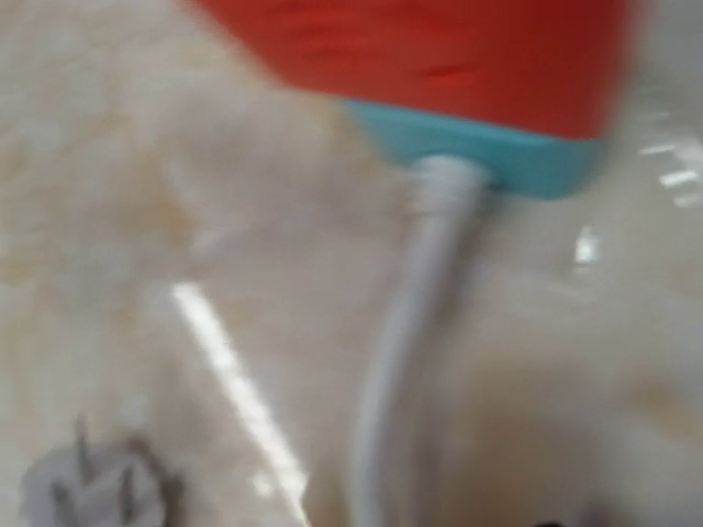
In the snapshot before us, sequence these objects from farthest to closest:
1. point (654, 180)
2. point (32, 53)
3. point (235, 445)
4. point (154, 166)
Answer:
point (32, 53)
point (154, 166)
point (235, 445)
point (654, 180)

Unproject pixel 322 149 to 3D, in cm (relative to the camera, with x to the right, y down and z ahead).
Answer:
(-0.6, -2.7, 13.1)

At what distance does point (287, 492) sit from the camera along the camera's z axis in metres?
0.122

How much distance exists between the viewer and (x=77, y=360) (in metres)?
0.150

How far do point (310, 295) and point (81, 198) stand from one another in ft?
0.269

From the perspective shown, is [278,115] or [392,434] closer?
[392,434]

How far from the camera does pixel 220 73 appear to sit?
0.478ft

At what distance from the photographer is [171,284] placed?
14.1cm

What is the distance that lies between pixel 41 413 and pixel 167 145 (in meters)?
0.088

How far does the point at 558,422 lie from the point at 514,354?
0.053 ft

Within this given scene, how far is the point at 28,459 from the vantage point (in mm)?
152

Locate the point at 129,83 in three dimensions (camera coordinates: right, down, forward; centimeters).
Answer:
(-6.5, -5.4, 15.8)

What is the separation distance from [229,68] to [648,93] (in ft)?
0.342

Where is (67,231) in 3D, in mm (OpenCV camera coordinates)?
(-84, -10, 158)

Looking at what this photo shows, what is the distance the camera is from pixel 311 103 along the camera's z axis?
134 mm

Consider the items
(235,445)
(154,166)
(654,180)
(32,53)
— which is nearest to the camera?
(654,180)

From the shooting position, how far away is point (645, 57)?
0.353 ft

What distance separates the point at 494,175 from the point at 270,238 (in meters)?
0.055

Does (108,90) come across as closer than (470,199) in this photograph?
No

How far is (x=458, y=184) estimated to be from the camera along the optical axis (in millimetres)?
112

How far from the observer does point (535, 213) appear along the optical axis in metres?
0.112

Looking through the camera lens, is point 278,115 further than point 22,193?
No
